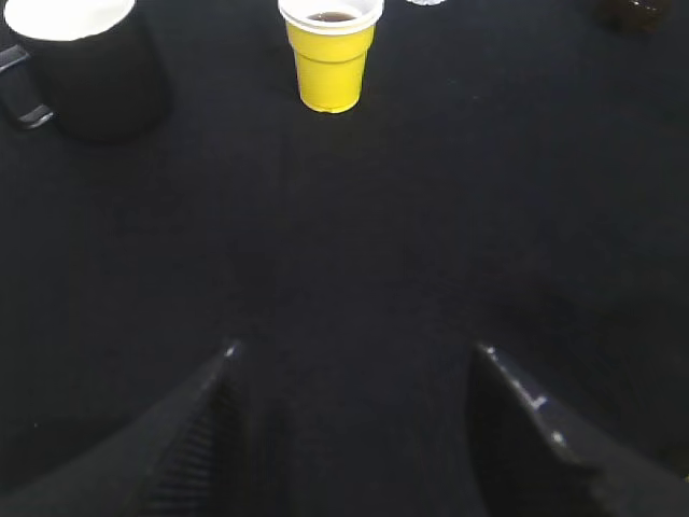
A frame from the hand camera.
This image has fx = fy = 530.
[request] Which is closer to the camera if you compare the spot at (338,80) and the spot at (557,51)?
(A) the spot at (557,51) (B) the spot at (338,80)
[reply] (B) the spot at (338,80)
[request] I want to know how far the spot at (251,178) is from the camera.
(A) 0.155 metres (B) 0.548 metres (C) 0.360 metres (D) 0.236 metres
[reply] (C) 0.360 metres
[request] For this image, determine the depth of the spot at (185,44).
(A) 0.280 metres (B) 0.444 metres
[reply] (B) 0.444 metres
[request] Tell me the distance between the spot at (557,51) and the spot at (338,80).
(A) 0.205 metres (B) 0.409 metres (C) 0.817 metres (D) 0.102 metres
[reply] (A) 0.205 metres
[request] Compute the depth of the spot at (109,115) in camera coordinates.
(A) 0.640 metres (B) 0.363 metres
[reply] (B) 0.363 metres
[request] Depth to the spot at (124,42), please.
(A) 1.211 metres (B) 0.641 metres (C) 0.180 metres (D) 0.339 metres
[reply] (D) 0.339 metres
[request] What's the depth to the spot at (249,270)?
(A) 1.492 metres (B) 3.231 metres (C) 0.318 metres (D) 0.689 metres
[reply] (C) 0.318 metres
